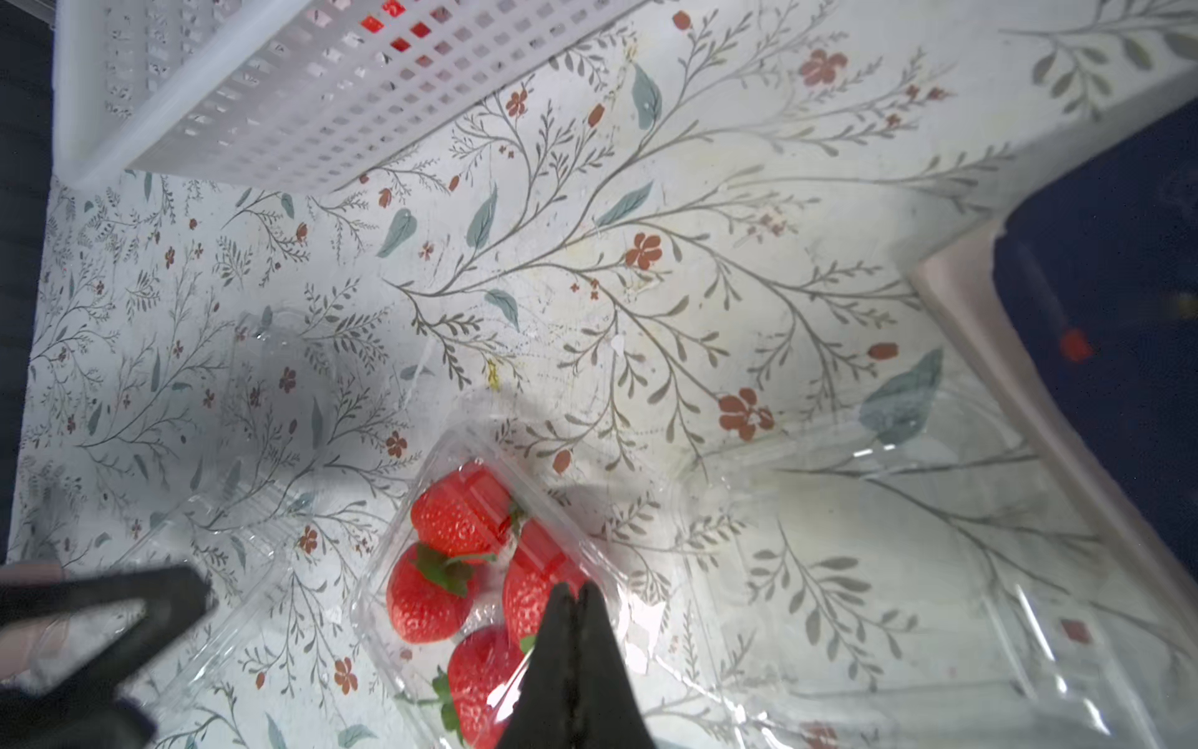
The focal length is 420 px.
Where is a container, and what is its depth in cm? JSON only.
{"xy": [463, 648], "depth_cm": 16.8}
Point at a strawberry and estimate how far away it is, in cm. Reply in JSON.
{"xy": [459, 513], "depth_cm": 16.7}
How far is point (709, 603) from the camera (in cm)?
16.0
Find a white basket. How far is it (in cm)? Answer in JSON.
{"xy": [276, 95], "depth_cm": 17.0}
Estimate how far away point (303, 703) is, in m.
0.245
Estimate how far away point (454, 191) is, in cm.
23.1
